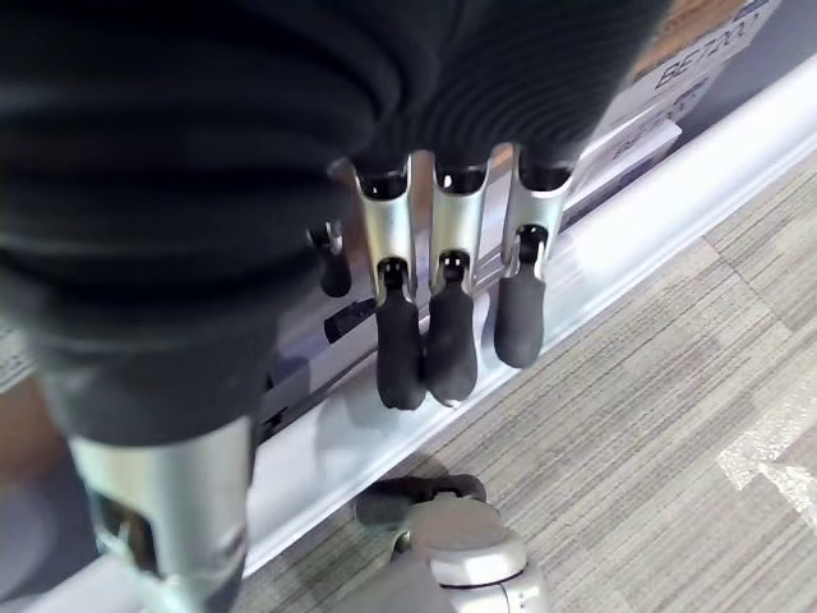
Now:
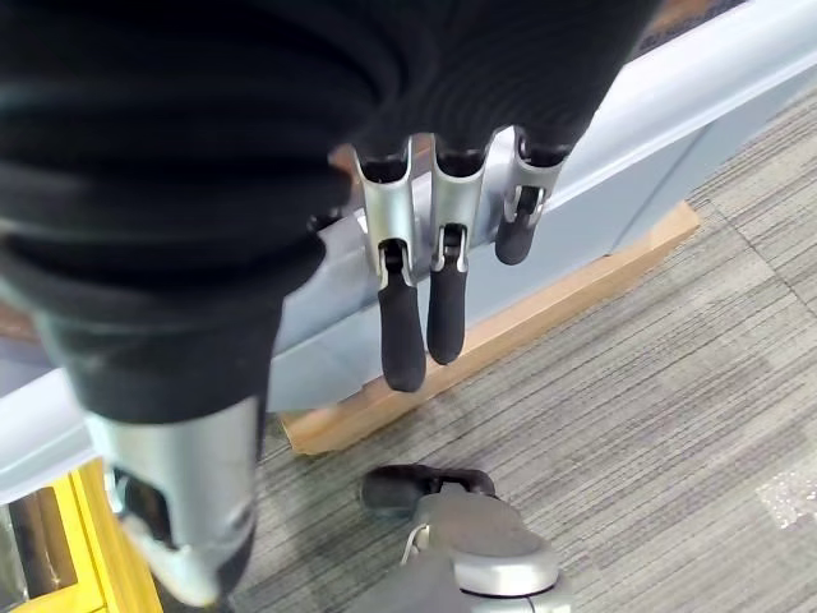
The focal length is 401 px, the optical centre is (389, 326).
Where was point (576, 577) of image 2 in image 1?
[567, 560]
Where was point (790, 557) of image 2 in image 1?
[748, 514]
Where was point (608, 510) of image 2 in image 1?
[590, 494]
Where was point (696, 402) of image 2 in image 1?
[658, 385]
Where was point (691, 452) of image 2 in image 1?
[657, 431]
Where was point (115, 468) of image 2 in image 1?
on the gripper
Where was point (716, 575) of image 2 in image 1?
[687, 539]
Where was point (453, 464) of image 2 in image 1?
[443, 471]
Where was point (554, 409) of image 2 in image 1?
[534, 406]
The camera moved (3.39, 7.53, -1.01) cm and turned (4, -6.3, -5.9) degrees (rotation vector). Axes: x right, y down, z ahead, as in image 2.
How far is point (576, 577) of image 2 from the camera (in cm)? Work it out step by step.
Same point in image 1: (567, 560)
Lens distortion: small
With the camera's turn undone = (567, 560) rotated by (-4, 6.3, 5.9) degrees = (603, 636)
Shift in y = 636 - 577 = 59 px
Pixels from centre = 636 - 326 = 310 px
Depth = (focal length * move down - pixels from centre * move ahead) / shift = (401 * 7.53 - 310 * (-1.01)) / 59 = (3019.53 - (-313.1)) / 59 = 3332.63 / 59 = 56.5 cm
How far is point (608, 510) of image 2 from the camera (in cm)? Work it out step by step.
Same point in image 1: (590, 494)
Lens distortion: small
With the camera's turn undone = (590, 494) rotated by (-4, 6.3, 5.9) degrees = (635, 565)
Shift in y = 565 - 510 = 55 px
Pixels from centre = 565 - 326 = 239 px
Depth = (focal length * move down - pixels from centre * move ahead) / shift = (401 * 7.53 - 239 * (-1.01)) / 55 = (3019.53 - (-241.39)) / 55 = 3260.92 / 55 = 59.3 cm
